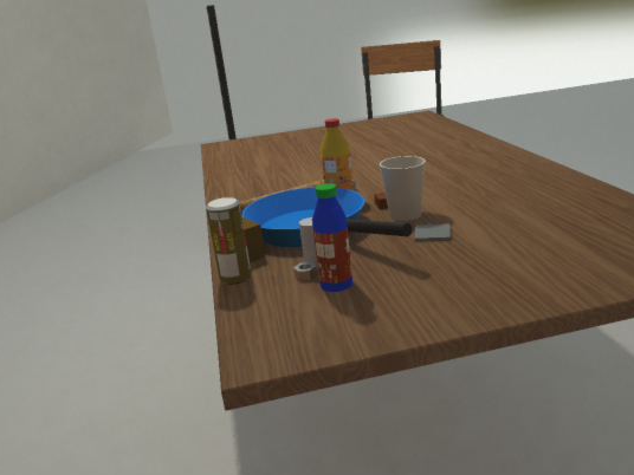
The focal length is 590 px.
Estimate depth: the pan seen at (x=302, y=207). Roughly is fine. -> 1257mm.
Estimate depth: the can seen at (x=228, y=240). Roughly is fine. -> 937mm.
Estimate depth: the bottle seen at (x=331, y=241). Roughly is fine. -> 873mm.
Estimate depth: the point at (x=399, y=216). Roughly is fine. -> 1144mm.
